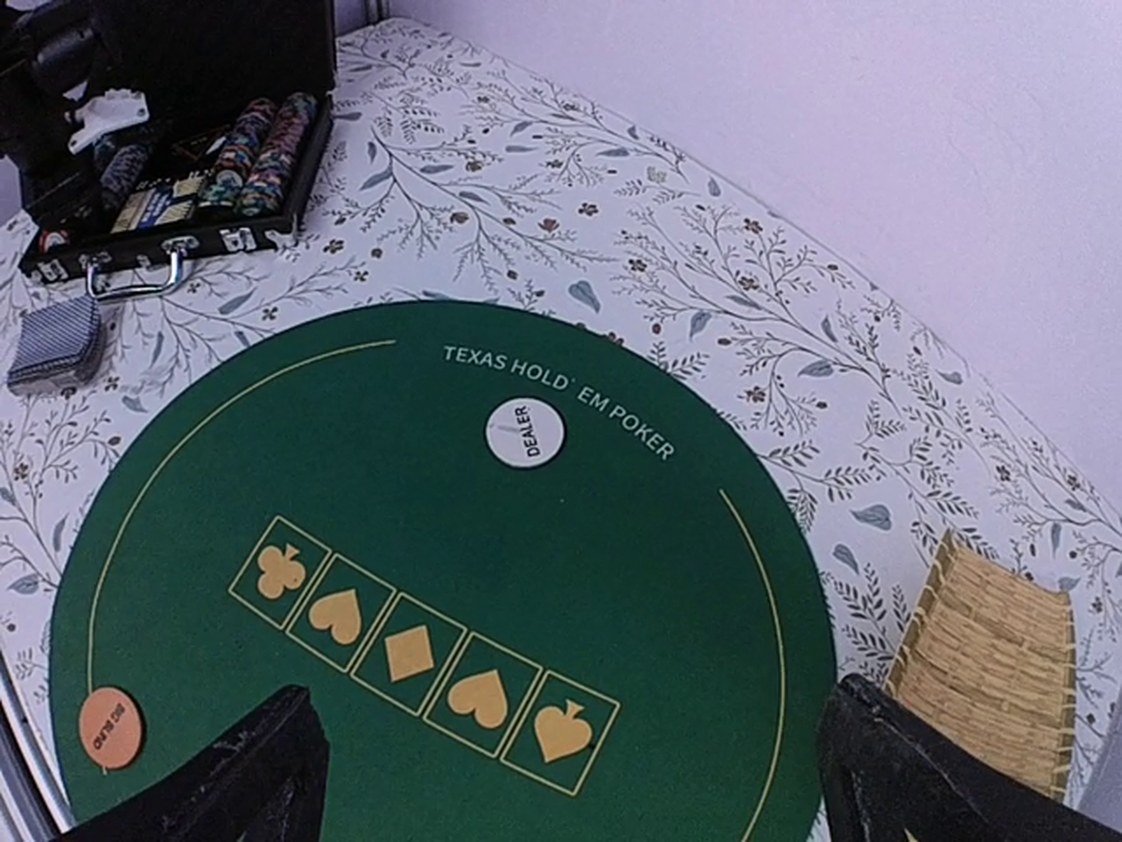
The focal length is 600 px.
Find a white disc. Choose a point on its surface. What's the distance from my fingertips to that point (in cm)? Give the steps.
Where the fingertips would meet: pixel (571, 722), depth ≈ 9.3 cm
White disc: pixel (523, 428), depth ≈ 36.7 cm
Ahead = object depth - fingertip depth = 36.7 - 9.3 = 27.4 cm
Right of the fingertips ≈ -2.6 cm
Down from the fingertips ≈ -4.5 cm
Total distance = √(ahead² + right² + down²) = √(27.4² + (-2.6)² + (-4.5)²) = 27.9 cm
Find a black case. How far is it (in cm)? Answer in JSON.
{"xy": [200, 57], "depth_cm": 46.7}
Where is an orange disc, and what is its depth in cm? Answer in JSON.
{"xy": [111, 727], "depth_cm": 24.3}
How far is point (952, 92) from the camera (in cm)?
31.6
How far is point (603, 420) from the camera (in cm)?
37.4
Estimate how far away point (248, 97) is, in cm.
50.6
